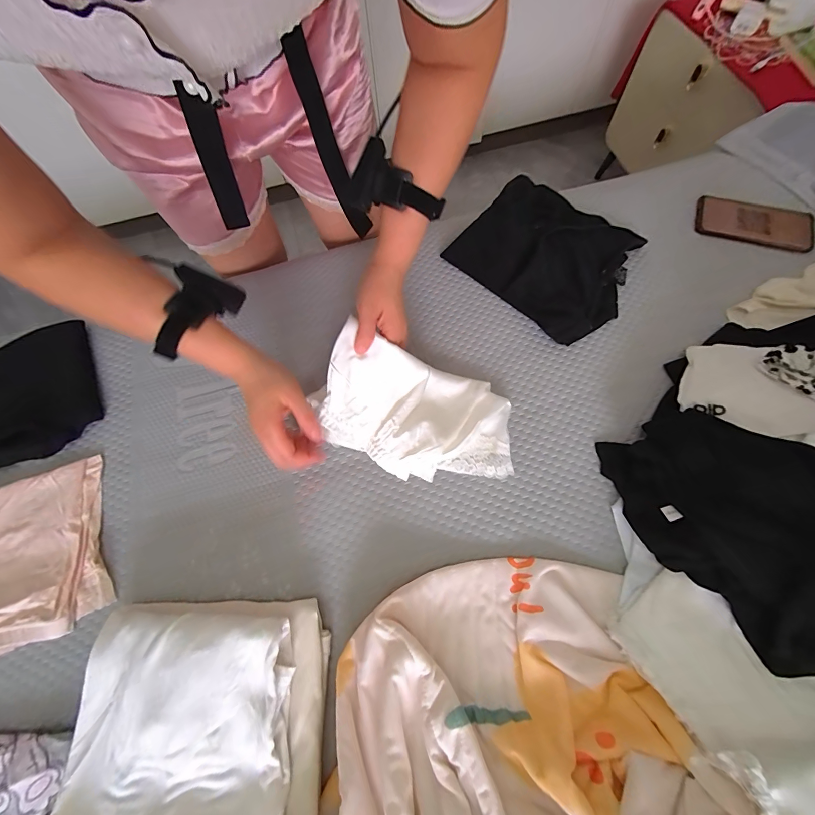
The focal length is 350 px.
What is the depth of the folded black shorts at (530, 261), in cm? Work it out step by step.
Edges: (479, 214), (617, 315)
Actual size ≈ 27.0 cm
Size in pixels = √((617 - 479)² + (315 - 214)²) = 171 px
Depth = focal length · actual size / size in pixels = 350 · 27.0 / 171 = 55.3 cm
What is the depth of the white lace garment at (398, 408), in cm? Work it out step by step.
Edges: (326, 375), (513, 465)
Actual size ≈ 25.0 cm
Size in pixels = √((513 - 326)² + (465 - 375)²) = 208 px
Depth = focal length · actual size / size in pixels = 350 · 25.0 / 208 = 42.1 cm
